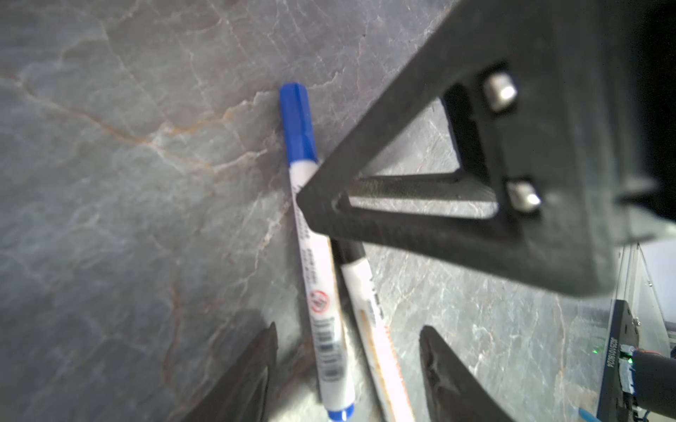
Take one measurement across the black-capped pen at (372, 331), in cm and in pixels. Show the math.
True size ~ 1.3 cm
Endpoints: (359, 335), (387, 327)
Size in the image = sqrt((387 - 359)**2 + (335 - 327)**2) = 29 px
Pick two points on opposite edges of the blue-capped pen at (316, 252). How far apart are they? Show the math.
True size ~ 1.4 cm
Endpoints: (300, 255), (331, 250)
Size in the image = sqrt((331 - 300)**2 + (255 - 250)**2) = 31 px
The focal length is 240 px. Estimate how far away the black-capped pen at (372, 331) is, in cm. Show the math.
Distance from the camera = focal length * true size / size in the image = 240 * 1.3 / 29 = 10.8 cm
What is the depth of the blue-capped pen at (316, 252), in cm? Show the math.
Distance from the camera = focal length * true size / size in the image = 240 * 1.4 / 31 = 10.8 cm
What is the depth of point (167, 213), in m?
0.087
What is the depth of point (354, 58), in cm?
14.5
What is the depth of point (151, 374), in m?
0.079
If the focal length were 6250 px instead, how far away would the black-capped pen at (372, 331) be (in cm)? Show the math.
Distance from the camera = focal length * true size / size in the image = 6250 * 1.3 / 29 = 280.2 cm
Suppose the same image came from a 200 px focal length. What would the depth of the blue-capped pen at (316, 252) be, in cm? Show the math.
Distance from the camera = focal length * true size / size in the image = 200 * 1.4 / 31 = 9.0 cm
